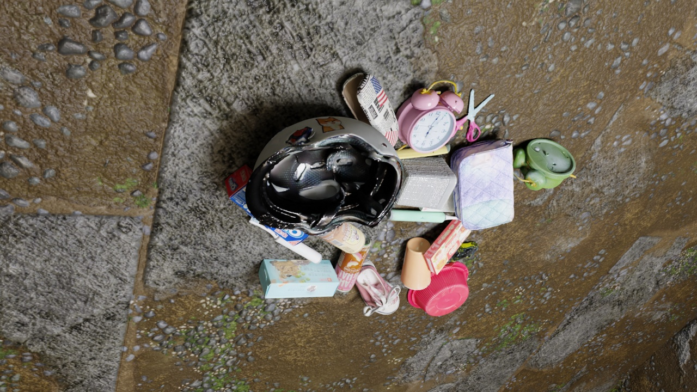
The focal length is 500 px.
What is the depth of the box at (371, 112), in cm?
90.8
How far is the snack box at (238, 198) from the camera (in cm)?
98.5
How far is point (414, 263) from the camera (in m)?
1.23
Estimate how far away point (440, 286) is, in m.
1.38
